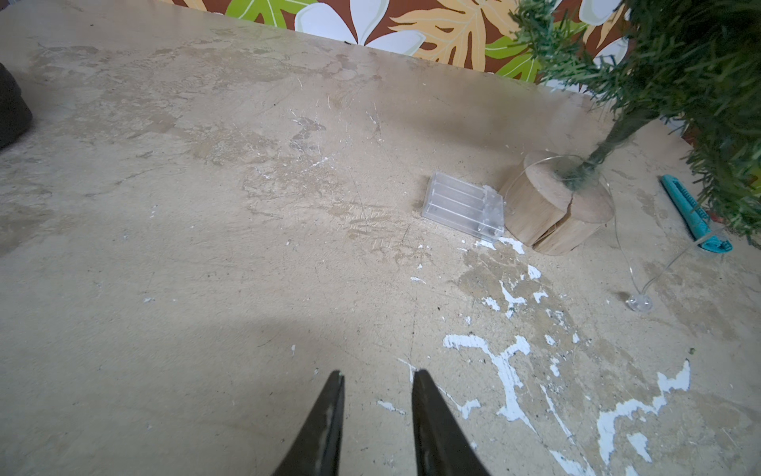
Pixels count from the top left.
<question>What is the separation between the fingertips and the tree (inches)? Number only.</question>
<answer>9.7</answer>
